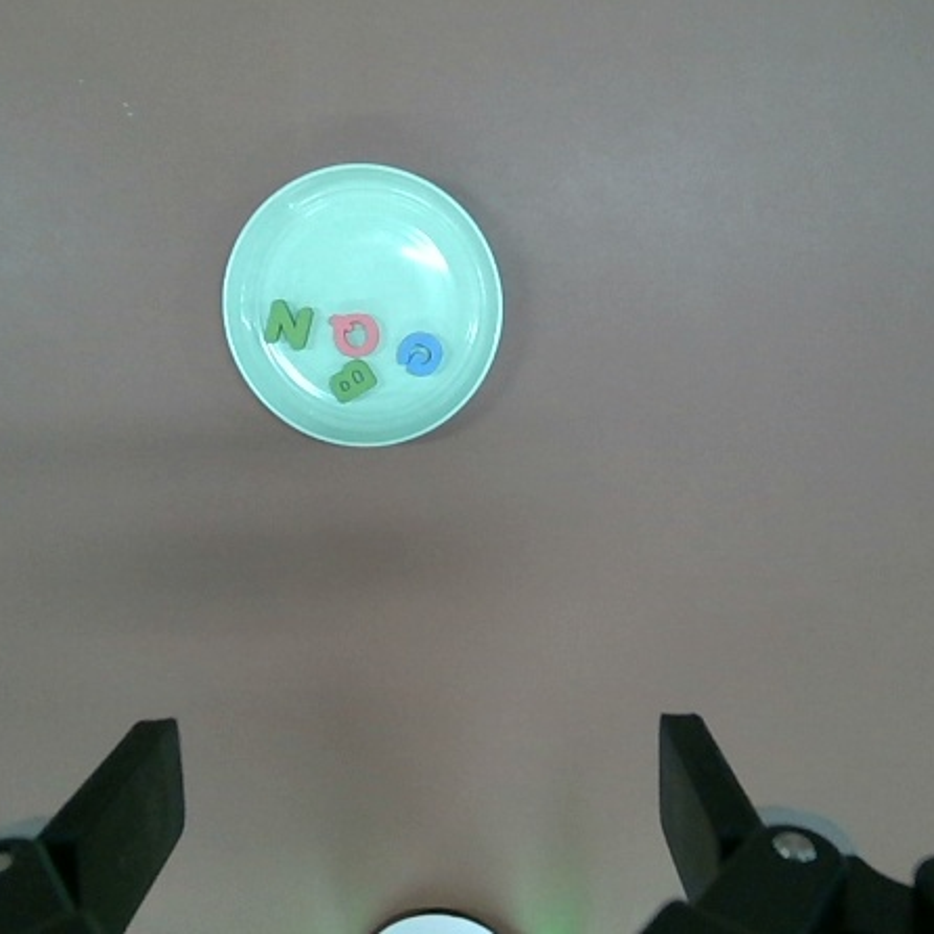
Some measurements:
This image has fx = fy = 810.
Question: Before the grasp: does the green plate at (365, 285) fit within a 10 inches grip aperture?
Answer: yes

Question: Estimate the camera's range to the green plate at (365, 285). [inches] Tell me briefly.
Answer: In this image, the depth of the green plate at (365, 285) is roughly 23.3 inches.

